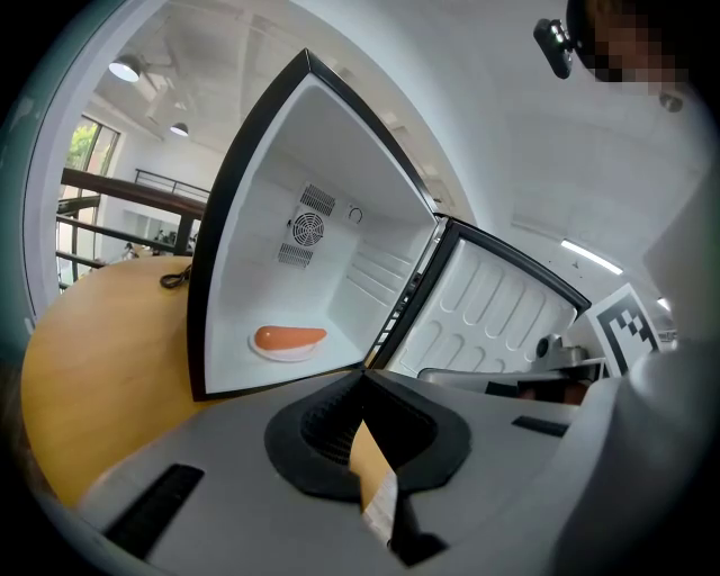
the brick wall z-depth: Not in frame.
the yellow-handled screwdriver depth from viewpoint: Not in this picture.
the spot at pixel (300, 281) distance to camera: 401 mm.
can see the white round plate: True.
